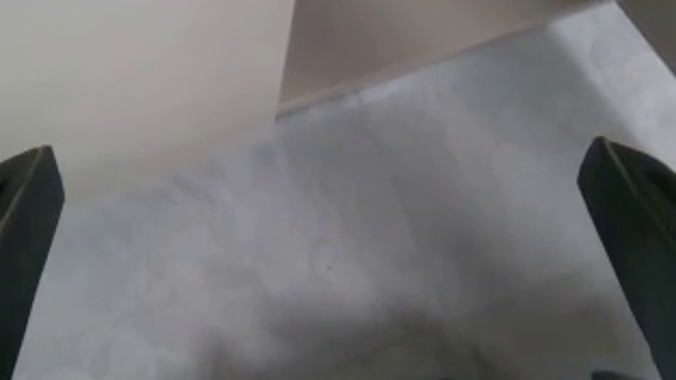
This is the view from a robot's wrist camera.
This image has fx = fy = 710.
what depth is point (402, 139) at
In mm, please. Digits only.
778

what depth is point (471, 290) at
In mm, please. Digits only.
753

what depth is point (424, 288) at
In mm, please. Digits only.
744

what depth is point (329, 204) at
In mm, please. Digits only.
747

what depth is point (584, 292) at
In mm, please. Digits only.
774

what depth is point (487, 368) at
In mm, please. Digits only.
737

